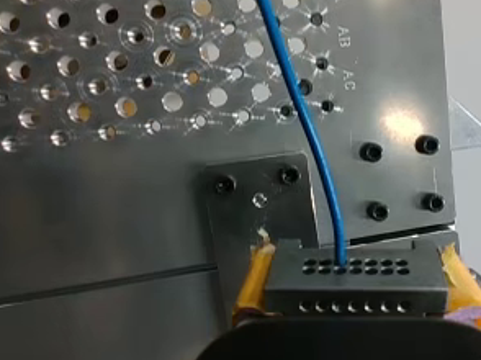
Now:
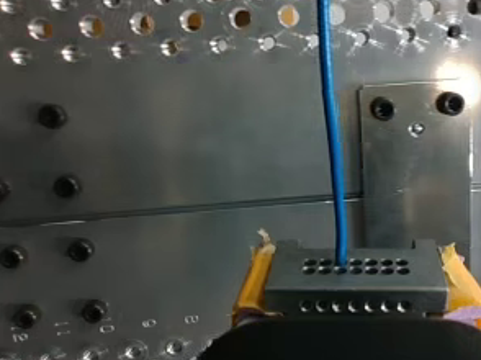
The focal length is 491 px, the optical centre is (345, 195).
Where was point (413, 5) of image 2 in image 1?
[245, 89]
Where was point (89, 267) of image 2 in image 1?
out of view
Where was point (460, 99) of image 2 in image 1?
[295, 171]
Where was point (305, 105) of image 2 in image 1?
[150, 186]
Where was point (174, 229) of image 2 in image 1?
[28, 316]
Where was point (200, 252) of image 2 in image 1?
[57, 336]
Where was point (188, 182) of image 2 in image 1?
[39, 268]
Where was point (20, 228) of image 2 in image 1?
out of view
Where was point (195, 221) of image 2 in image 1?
[49, 306]
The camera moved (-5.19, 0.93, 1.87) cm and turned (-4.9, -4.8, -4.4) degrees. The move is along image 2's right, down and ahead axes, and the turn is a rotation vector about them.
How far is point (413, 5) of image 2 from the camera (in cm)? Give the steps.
In image 1: (245, 89)
Lens distortion: small
Without the rotation = (245, 89) rotated by (4.9, 4.8, 4.4) degrees = (295, 40)
Parallax in x = 295 - 413 = -118 px
Pixels from centre = 295 - 345 = -50 px
Depth = (focal length * move right - pixels from centre * move ahead) / parallax = (491 * (-5.19) - (-50) * 1.87) / (-118) = (-2548.29 - (-93.5)) / (-118) = -2454.79 / (-118) = 20.8 cm
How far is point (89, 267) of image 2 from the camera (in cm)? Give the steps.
In image 1: out of view, so can't triangulate
Depth ≈ 22.6 cm
